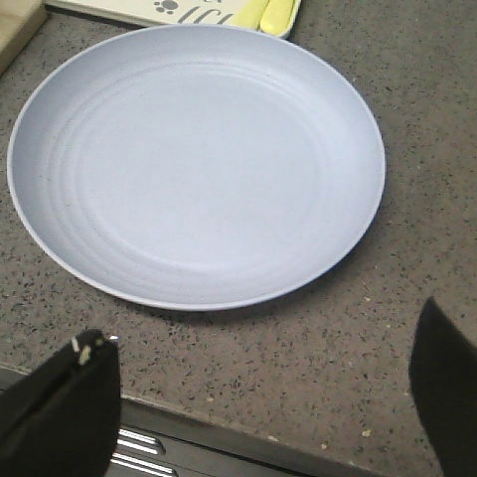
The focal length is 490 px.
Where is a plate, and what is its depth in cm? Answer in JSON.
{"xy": [197, 166], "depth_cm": 32.6}
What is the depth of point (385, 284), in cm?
29.1
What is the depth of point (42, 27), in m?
0.394
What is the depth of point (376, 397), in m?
0.255
